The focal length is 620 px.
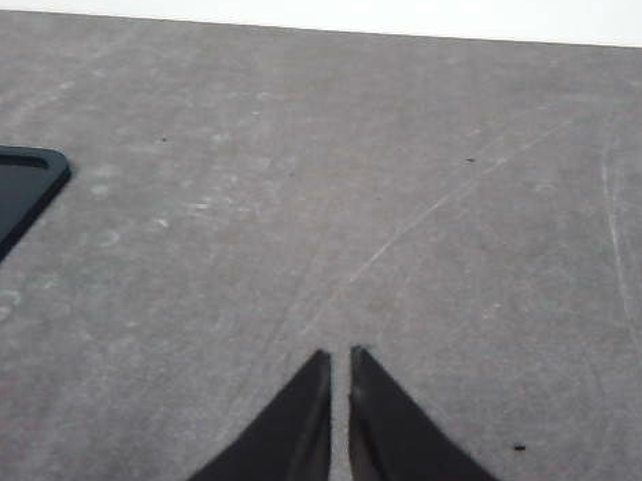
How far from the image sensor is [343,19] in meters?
0.682

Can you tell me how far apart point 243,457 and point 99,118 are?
1.487ft

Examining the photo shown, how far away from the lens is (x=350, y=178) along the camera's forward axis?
16.66 inches

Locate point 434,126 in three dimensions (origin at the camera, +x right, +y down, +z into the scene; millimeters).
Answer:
(91, -92, 494)

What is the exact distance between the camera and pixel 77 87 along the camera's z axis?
537 millimetres

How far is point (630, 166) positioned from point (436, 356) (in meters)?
0.258

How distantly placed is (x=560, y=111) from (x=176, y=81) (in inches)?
13.29

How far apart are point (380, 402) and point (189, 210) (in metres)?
0.302

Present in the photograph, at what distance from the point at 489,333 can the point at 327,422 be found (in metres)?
0.216

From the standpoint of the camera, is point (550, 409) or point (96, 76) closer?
point (550, 409)

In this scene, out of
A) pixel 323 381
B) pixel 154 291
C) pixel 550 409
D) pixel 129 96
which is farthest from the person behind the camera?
pixel 129 96

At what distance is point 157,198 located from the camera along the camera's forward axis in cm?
39.7

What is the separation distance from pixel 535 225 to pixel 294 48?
36.1 centimetres

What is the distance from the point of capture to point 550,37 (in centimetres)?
67.2

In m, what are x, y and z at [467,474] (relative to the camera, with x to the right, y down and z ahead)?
(0.018, 0.030, 0.079)

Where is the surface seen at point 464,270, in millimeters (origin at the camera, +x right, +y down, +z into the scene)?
(80, 17, 342)

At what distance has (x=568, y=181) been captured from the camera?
0.427 m

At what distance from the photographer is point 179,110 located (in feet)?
1.657

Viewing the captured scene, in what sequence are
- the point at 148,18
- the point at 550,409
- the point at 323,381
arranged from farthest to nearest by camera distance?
the point at 148,18, the point at 550,409, the point at 323,381

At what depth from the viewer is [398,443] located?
0.087 m

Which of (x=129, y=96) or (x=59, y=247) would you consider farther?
(x=129, y=96)

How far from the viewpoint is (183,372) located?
27.9 cm

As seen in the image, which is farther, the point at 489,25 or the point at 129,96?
the point at 489,25
